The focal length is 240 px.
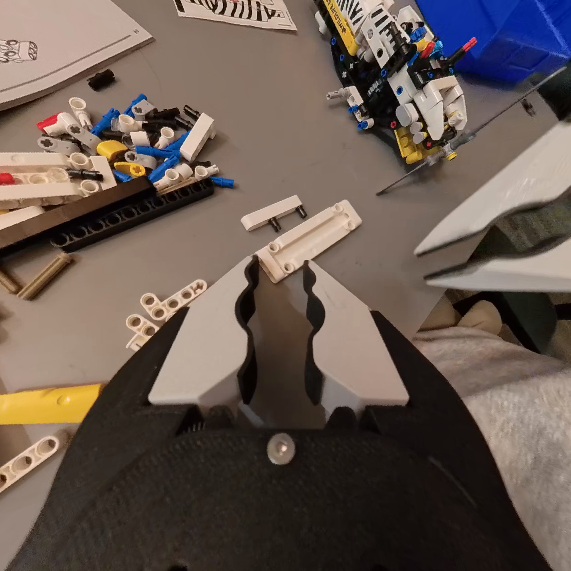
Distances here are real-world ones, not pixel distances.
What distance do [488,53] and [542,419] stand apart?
0.395 metres

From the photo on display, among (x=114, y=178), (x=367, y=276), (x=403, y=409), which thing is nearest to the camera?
(x=403, y=409)

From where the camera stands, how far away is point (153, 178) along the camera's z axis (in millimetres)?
138

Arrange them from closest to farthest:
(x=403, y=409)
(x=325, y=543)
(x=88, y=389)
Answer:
(x=325, y=543) → (x=403, y=409) → (x=88, y=389)

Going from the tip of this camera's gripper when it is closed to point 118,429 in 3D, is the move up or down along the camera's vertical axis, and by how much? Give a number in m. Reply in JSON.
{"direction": "down", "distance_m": 0.049}

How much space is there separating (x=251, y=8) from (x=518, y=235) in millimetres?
2084

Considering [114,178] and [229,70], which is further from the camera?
[229,70]

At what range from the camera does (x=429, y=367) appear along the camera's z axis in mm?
72

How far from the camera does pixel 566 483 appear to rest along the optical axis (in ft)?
0.379

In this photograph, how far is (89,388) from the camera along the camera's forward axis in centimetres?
10.4

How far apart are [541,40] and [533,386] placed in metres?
0.527

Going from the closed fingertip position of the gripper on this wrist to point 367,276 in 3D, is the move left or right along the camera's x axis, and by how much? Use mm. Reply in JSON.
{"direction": "right", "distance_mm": 62}

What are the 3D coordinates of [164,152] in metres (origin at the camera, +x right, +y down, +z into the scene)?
(-0.072, -0.079, 0.143)

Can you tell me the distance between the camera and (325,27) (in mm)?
225

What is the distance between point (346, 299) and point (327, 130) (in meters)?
0.177

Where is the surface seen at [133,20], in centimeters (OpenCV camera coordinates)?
(-10.4, -18.2, 16.4)

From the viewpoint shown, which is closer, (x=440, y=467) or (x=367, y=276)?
(x=440, y=467)

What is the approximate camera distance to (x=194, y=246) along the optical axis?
0.469 ft

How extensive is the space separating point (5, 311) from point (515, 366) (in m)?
0.317

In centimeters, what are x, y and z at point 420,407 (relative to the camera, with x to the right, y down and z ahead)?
(3.5, 3.2, 6.2)

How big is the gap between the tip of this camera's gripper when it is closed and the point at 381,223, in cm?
10.2

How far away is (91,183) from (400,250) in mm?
213

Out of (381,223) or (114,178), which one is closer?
(114,178)

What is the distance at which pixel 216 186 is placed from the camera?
0.157m

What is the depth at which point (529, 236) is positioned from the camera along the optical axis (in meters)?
1.626

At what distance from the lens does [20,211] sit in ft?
0.364

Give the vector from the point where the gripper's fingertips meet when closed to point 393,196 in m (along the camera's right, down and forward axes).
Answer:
(0.097, -0.066, 0.063)
